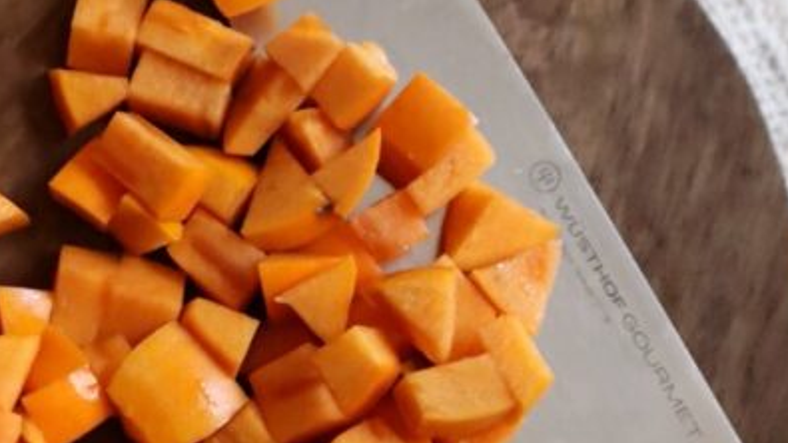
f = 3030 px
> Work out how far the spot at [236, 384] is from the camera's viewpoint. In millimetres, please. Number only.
532
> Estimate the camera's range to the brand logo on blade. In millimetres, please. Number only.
533
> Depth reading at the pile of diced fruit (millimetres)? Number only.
524
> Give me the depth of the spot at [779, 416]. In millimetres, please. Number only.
539
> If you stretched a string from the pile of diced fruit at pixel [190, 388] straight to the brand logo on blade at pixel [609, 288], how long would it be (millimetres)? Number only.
77
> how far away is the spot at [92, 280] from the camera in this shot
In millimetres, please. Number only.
532
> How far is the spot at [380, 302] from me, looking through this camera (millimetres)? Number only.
528
